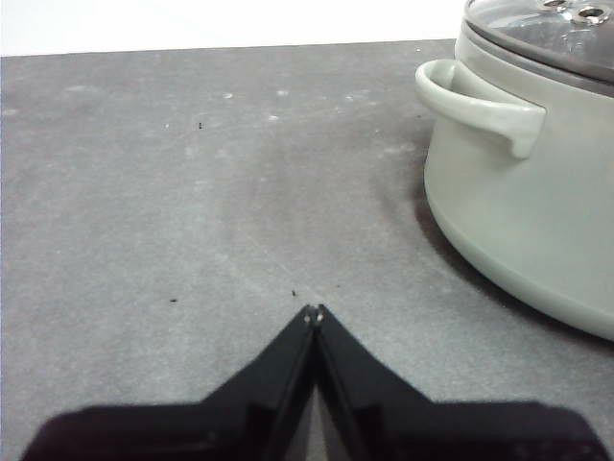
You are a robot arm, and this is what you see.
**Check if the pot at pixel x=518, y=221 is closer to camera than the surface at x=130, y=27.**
yes

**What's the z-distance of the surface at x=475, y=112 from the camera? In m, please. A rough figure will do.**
0.20

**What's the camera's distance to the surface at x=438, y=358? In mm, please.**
234

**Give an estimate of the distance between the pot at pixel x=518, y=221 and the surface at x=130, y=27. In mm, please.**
666

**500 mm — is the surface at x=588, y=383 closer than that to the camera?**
yes

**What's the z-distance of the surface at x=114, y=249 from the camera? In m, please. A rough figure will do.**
0.30

